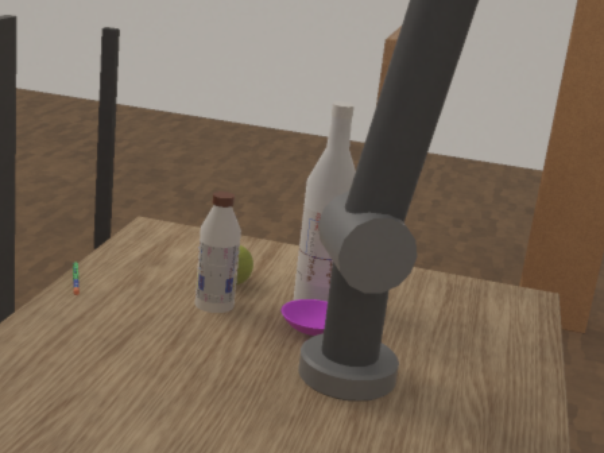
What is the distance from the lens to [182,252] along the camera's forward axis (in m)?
1.547

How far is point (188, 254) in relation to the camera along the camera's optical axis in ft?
5.067

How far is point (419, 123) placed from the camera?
1.072m

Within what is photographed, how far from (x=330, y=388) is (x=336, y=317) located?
8.6 centimetres

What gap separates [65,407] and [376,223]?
41.1 cm

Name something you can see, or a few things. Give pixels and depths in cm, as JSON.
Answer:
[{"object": "bowl", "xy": [306, 316], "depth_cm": 135.8}, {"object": "bottle", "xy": [219, 256], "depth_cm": 131.7}]

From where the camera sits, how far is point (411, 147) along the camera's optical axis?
1.080 metres

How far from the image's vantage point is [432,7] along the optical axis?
3.396 feet

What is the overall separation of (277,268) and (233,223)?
228mm

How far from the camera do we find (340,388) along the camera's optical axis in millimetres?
1147

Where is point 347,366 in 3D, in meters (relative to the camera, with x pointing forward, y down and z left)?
(1.165, 0.170, -0.055)

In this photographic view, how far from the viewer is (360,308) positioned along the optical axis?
3.733 ft

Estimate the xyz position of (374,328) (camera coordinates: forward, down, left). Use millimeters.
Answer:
(1156, 123, -87)

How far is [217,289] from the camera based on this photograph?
1.333 meters

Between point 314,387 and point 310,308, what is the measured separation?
0.218 meters
